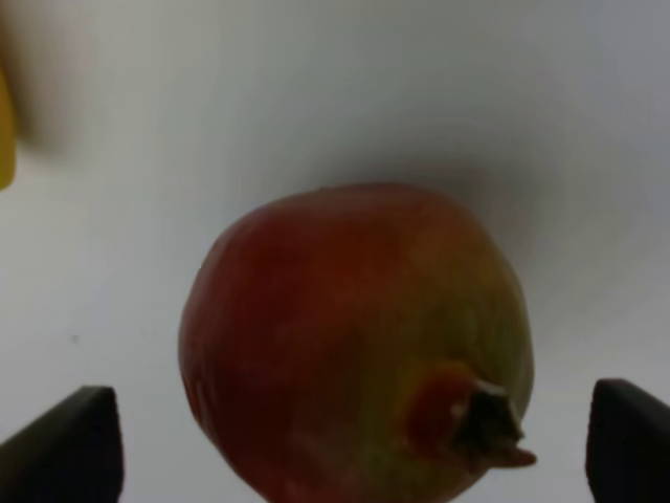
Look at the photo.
| gripper-frame in-plane TCP move to the pomegranate located at (x=356, y=335) | Left by 0.1 cm / up by 2.0 cm. |
